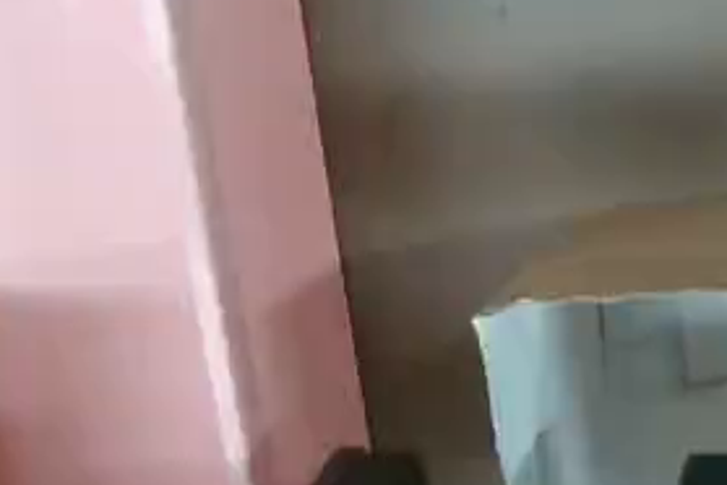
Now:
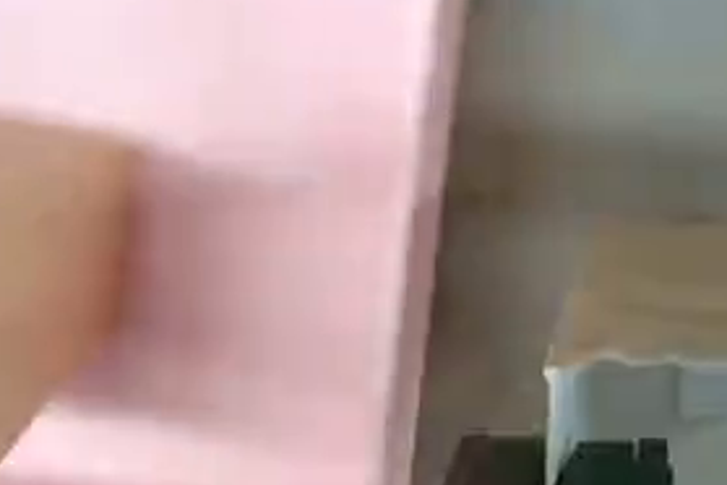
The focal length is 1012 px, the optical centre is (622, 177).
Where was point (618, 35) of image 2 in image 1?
[504, 6]
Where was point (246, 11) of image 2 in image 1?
[33, 96]
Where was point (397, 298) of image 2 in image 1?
[238, 447]
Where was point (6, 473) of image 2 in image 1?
out of view
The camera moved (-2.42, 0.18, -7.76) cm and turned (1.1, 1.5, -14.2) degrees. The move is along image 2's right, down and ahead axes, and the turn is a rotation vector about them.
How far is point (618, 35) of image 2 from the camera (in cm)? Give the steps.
In image 1: (504, 6)
Lens distortion: small
With the camera's turn undone = (504, 6) rotated by (-1.1, -1.5, 14.2) degrees = (521, -2)
Parallax in x = 521 - 618 = -97 px
Pixels from centre = 521 - 622 = -101 px
Depth = (focal length * move right - pixels from centre * move ahead) / parallax = (1012 * (-2.42) - (-101) * (-7.76)) / (-97) = (-2449.04 - 783.76) / (-97) = -3232.8 / (-97) = 33.3 cm
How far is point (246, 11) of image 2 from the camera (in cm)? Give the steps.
In image 1: (33, 96)
Lens distortion: small
With the camera's turn undone = (33, 96) rotated by (-1.1, -1.5, 14.2) degrees = (35, -33)
Parallax in x = 35 - 246 = -211 px
Pixels from centre = 35 - 622 = -587 px
Depth = (focal length * move right - pixels from centre * move ahead) / parallax = (1012 * (-2.42) - (-587) * (-7.76)) / (-211) = (-2449.04 - 4555.12) / (-211) = -7004.16 / (-211) = 33.2 cm
